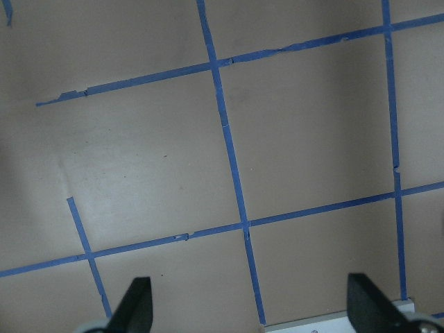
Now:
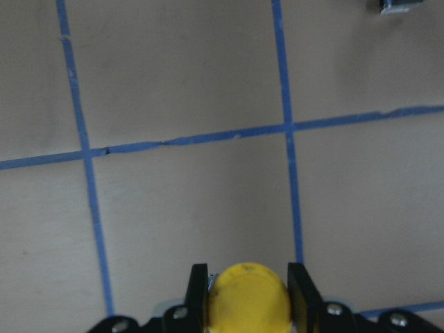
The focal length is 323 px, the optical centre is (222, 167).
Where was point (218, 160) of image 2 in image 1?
[327, 62]
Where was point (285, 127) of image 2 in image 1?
[384, 29]
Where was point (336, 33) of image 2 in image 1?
out of view
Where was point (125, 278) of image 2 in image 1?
[248, 172]
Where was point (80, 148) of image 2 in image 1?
[208, 60]
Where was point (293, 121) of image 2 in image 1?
[391, 22]
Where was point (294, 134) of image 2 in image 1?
[392, 35]
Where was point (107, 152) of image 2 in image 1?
[232, 61]
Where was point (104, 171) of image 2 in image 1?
[229, 79]
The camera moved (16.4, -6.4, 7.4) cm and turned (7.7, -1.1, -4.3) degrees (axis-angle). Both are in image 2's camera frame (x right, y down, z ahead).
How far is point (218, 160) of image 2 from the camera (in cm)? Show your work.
Same point in image 1: (327, 62)
Lens distortion: small
With the camera's turn undone = (327, 62) rotated by (-7.7, 1.1, 4.3) degrees = (336, 116)
Disparity in x = 336 - 218 = 118 px
Pixels from centre = 336 - 222 = 114 px
Depth = (focal length * move right - pixels from centre * move ahead) / disparity = (323 * 16.4 - 114 * 7.4) / 118 = (5297.2 - 843.6) / 118 = 4453.6 / 118 = 37.7 cm
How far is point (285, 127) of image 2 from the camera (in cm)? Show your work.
Same point in image 1: (384, 29)
Lens distortion: small
With the camera's turn undone = (384, 29) rotated by (-7.7, 1.1, 4.3) degrees = (392, 89)
Disparity in x = 392 - 285 = 107 px
Pixels from centre = 392 - 222 = 170 px
Depth = (focal length * move right - pixels from centre * move ahead) / disparity = (323 * 16.4 - 170 * 7.4) / 107 = (5297.2 - 1258) / 107 = 4039.2 / 107 = 37.7 cm
